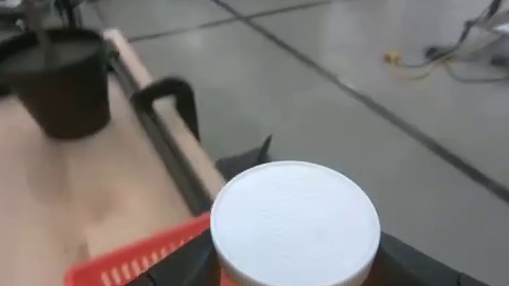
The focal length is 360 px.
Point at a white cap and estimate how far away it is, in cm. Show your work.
Position in the image: (295, 225)
Edge pixels: (211, 233), (379, 233)
Apparent size = 379 − 211 = 168 px
Actual size ≈ 4.1 cm
Depth = focal length × actual size / apparent size = 360 × 4.1 / 168 = 8.8 cm
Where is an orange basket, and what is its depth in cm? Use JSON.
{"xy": [100, 275], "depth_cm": 23.8}
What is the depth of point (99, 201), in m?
0.354
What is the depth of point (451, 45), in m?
2.594
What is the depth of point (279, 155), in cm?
171.0
